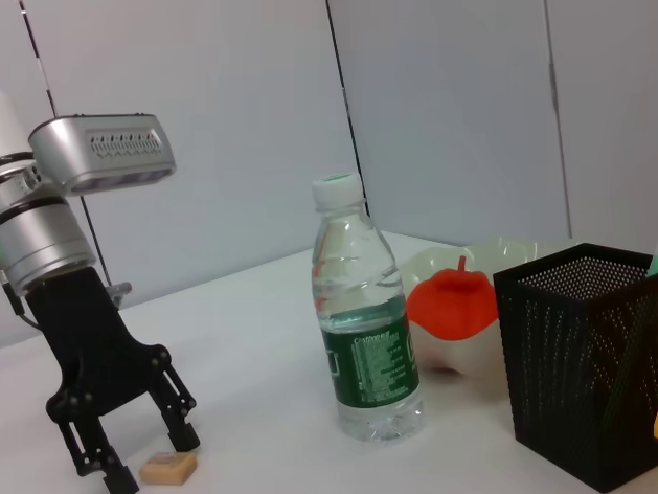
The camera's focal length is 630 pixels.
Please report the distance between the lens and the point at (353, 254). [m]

0.399 m.

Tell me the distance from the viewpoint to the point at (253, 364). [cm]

59.6 cm.

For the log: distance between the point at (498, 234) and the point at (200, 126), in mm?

431 mm.

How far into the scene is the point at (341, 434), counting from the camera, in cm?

44.5 cm.

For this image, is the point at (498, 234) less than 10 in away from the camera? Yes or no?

No.

